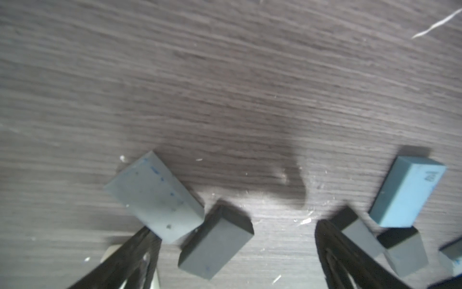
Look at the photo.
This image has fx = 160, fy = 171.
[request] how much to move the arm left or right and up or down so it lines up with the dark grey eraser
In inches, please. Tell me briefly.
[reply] Roughly 0.4 inches left and 0.1 inches down.
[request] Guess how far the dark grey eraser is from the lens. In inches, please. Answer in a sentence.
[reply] It's roughly 3.6 inches from the lens.
